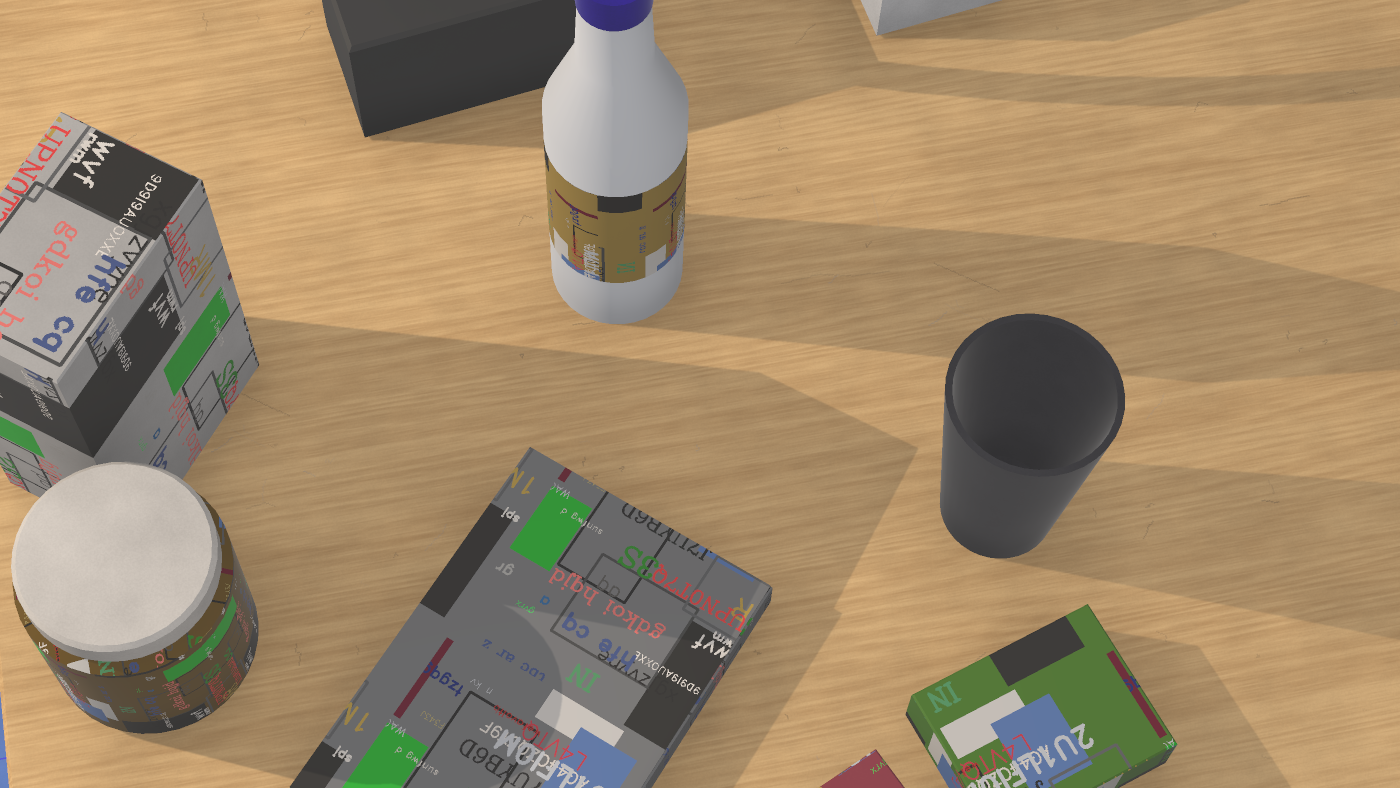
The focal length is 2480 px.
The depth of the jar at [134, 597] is 95.6 centimetres.
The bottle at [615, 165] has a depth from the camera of 99.8 centimetres.
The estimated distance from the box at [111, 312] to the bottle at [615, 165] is 20.7 centimetres.
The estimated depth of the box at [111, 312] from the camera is 93.9 centimetres.
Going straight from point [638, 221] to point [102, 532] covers 25.4 centimetres.
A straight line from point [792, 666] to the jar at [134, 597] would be 27.9 centimetres long.
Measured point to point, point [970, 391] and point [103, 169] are 36.2 centimetres apart.
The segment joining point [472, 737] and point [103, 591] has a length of 16.4 centimetres.
